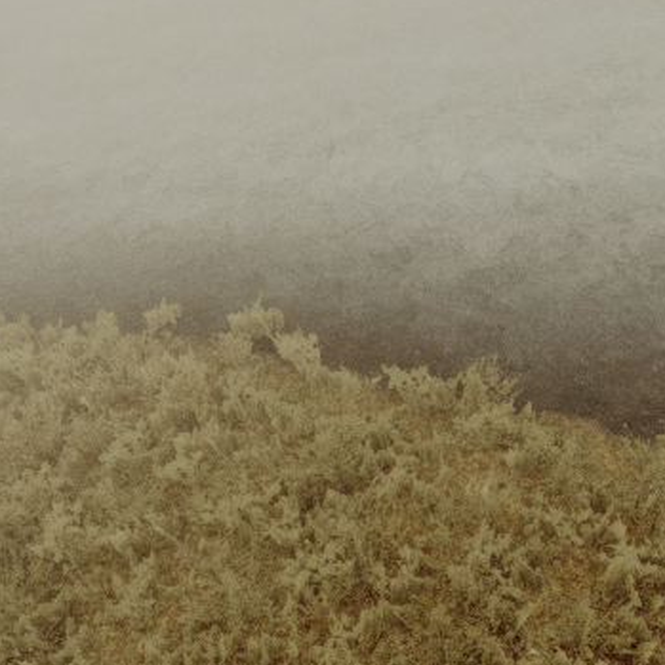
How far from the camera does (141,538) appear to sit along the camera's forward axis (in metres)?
5.66

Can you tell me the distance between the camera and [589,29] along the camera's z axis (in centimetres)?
1294

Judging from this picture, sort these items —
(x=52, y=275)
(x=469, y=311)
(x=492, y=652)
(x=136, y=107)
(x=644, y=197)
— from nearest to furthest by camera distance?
1. (x=492, y=652)
2. (x=469, y=311)
3. (x=644, y=197)
4. (x=52, y=275)
5. (x=136, y=107)

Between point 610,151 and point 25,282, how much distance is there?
29.9 feet

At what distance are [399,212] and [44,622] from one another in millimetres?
6258

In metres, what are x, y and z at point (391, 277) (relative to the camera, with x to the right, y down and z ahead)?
(0.79, -0.75, 7.84)

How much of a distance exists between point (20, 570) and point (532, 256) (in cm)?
621

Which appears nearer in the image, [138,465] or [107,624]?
[107,624]

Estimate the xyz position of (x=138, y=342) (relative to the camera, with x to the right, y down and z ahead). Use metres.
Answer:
(-2.18, 0.05, 7.29)

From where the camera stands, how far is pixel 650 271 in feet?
23.2

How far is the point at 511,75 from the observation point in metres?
11.9

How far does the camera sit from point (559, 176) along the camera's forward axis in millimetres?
8896

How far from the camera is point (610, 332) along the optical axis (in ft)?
21.3

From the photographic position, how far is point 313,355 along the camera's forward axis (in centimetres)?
644

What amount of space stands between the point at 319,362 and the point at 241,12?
52.1 feet

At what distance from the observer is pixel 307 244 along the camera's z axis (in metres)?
8.69

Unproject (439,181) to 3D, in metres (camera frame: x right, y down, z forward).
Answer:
(1.71, -2.42, 9.35)

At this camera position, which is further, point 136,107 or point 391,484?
point 136,107

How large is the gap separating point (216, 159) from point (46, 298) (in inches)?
158

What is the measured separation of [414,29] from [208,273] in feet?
33.2

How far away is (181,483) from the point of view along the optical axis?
6013 millimetres

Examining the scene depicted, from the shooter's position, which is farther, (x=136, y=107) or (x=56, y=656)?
(x=136, y=107)

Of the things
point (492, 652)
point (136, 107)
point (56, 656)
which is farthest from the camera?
point (136, 107)
